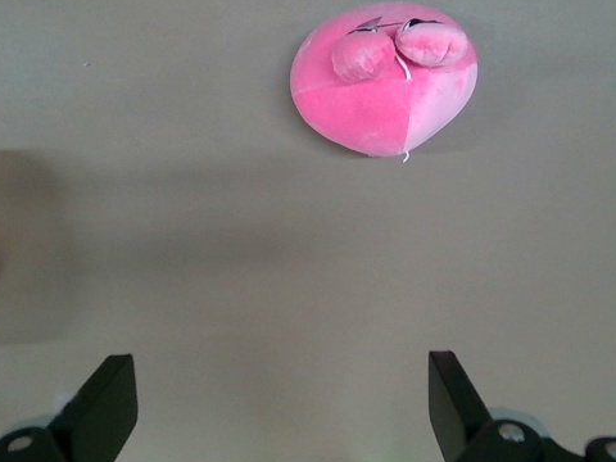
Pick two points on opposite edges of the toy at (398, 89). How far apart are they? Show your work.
True size ≈ 15.0 cm
Edges: (329, 21), (439, 130)
Size in the image = √((439 − 329)² + (130 − 21)²) = 155 px
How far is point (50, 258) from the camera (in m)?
0.634
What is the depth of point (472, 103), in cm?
57.9
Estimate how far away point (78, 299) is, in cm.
64.3
